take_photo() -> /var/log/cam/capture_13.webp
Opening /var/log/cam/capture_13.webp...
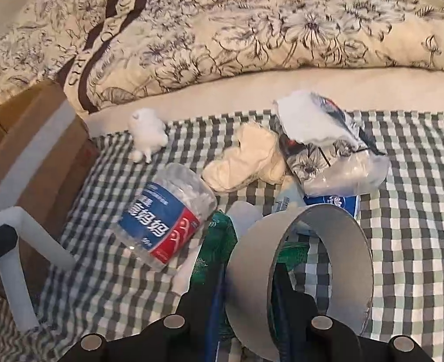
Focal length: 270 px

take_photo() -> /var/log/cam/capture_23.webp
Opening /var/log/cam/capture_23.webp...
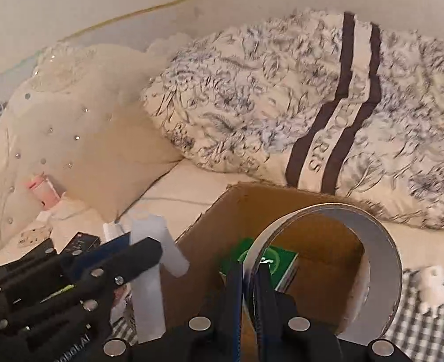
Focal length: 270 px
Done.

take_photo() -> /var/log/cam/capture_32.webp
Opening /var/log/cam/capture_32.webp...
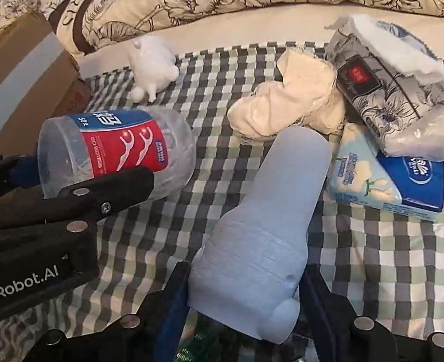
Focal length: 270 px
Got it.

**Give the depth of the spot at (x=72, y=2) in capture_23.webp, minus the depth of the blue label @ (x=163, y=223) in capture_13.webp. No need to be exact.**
78 cm

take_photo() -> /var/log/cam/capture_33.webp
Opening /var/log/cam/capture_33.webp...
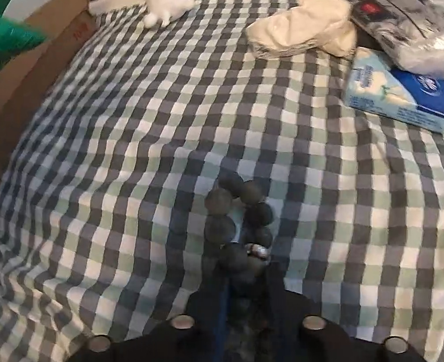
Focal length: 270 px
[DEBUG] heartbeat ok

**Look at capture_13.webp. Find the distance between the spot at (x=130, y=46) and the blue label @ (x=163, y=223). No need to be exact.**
~46 cm

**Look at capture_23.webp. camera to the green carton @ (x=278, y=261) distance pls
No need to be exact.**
~36 cm

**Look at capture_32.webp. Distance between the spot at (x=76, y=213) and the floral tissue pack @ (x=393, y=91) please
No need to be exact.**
~18 cm

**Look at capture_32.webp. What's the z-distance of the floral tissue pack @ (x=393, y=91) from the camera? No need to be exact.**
~14 cm

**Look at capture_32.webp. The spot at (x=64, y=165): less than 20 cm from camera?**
Yes

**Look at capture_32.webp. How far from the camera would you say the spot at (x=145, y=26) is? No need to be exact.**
~37 cm

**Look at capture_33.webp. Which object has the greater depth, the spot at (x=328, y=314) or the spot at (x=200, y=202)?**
The spot at (x=200, y=202)

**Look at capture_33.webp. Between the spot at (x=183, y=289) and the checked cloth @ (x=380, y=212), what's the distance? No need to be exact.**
~11 cm

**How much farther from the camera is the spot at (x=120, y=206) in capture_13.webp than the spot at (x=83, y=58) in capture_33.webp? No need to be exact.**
7 cm

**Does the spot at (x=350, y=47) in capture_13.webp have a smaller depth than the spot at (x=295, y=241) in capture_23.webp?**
Yes

